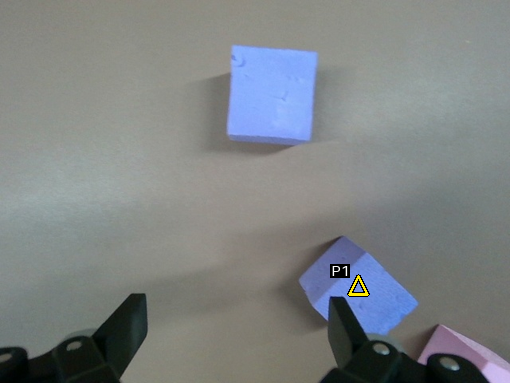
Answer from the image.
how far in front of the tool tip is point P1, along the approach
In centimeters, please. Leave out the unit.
6.4
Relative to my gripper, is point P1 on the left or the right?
right
